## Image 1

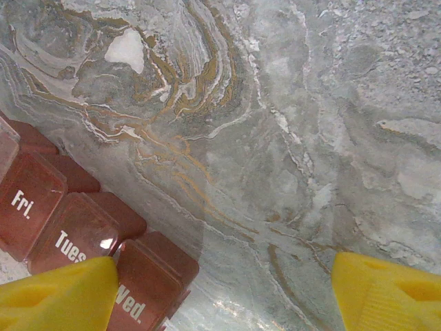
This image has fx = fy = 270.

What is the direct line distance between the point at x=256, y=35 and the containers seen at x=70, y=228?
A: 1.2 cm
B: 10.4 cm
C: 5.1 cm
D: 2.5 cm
B

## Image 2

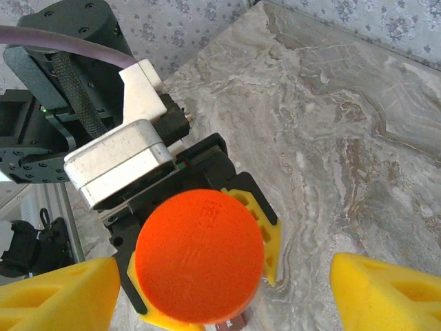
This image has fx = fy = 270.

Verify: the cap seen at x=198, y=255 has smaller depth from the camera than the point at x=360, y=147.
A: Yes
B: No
A

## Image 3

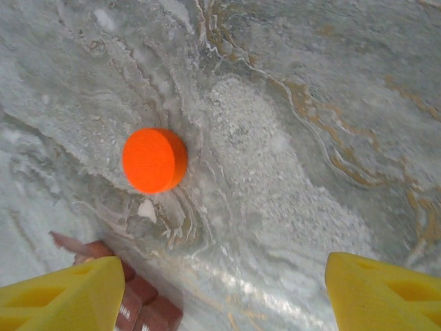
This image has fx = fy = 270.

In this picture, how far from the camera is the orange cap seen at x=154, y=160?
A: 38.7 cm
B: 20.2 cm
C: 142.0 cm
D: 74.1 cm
B

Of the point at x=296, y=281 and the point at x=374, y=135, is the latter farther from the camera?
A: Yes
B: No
B

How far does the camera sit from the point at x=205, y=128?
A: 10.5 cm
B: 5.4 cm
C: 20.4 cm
C

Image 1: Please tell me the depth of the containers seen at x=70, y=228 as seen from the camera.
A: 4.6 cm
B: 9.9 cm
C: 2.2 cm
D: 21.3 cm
B

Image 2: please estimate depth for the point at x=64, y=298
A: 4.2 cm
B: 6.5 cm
B

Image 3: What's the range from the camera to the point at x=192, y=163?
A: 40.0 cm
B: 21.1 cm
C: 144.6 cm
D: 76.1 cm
B

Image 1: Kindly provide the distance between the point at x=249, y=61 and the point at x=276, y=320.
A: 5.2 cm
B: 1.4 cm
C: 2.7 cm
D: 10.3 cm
D

